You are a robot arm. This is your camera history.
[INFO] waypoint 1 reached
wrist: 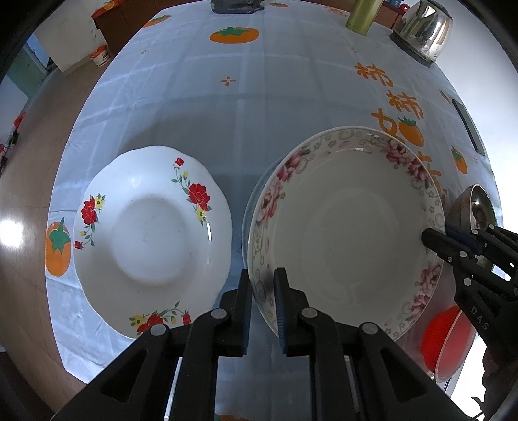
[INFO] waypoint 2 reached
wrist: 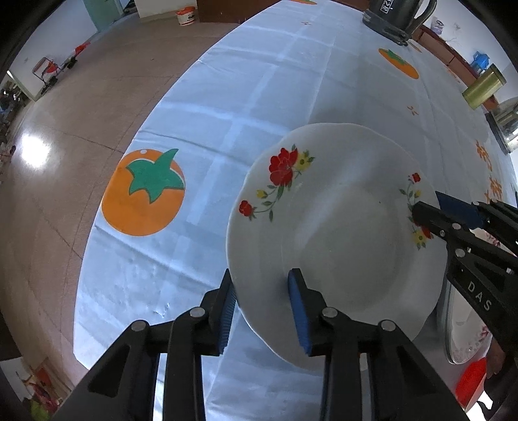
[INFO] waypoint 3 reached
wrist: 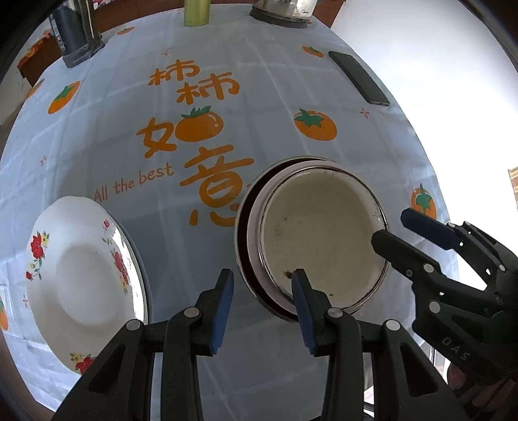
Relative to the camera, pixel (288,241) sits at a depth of 15.6 cm.
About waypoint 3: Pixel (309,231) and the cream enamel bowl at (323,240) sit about 1.4 cm from each other.
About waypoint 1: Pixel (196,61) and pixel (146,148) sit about 19.1 cm from each other.
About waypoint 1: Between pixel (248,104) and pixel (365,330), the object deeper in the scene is pixel (248,104).
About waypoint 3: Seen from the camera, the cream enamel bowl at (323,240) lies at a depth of 15.8 cm.
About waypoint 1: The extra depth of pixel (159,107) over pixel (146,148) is 4.4 cm.
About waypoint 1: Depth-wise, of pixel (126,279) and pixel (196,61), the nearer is pixel (126,279).
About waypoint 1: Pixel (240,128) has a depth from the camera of 19.9 cm.
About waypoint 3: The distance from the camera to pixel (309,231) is 15.9 cm.
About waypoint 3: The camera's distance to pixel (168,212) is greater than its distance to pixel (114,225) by 5.2 cm.
